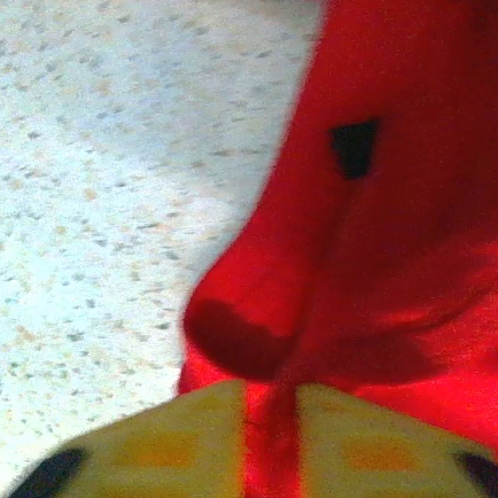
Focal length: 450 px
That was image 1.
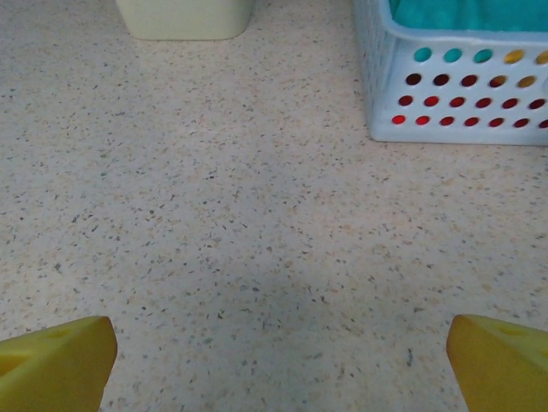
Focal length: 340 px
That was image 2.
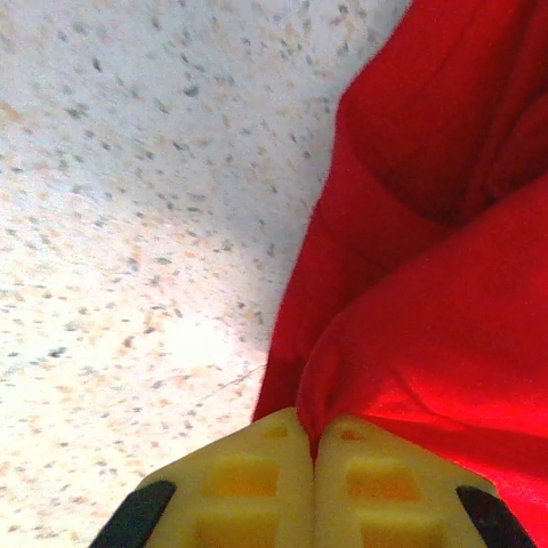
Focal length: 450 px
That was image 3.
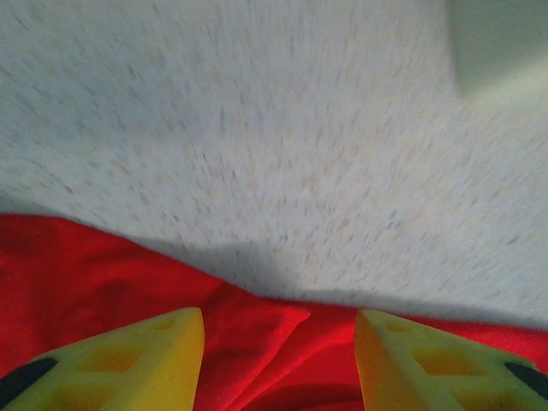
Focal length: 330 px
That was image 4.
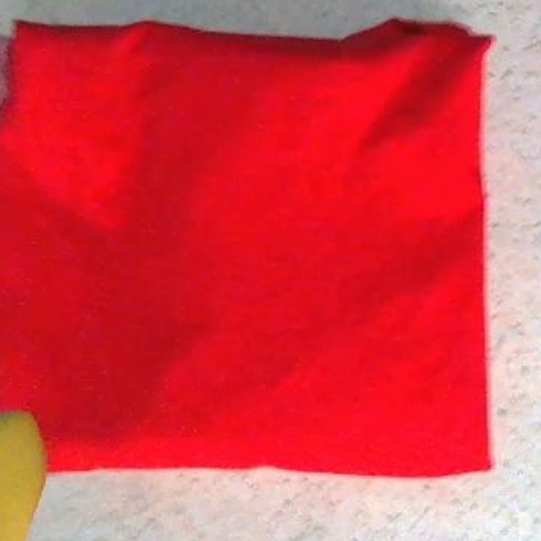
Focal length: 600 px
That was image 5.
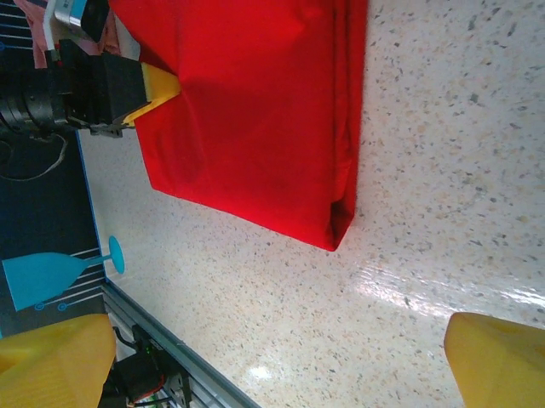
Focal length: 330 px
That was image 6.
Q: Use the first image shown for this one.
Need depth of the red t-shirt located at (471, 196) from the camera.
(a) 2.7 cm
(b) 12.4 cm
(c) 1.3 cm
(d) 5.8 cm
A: (b)
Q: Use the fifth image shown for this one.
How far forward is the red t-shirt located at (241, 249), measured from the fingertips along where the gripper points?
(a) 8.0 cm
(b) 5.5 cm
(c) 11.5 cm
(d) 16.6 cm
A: (d)
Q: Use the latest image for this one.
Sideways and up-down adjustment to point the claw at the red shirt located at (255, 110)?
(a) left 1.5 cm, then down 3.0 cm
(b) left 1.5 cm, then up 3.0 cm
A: (b)
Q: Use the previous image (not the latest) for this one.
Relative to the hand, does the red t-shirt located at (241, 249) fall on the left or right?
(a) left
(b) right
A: (a)
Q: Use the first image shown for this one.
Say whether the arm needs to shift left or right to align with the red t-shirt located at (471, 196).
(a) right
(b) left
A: (a)
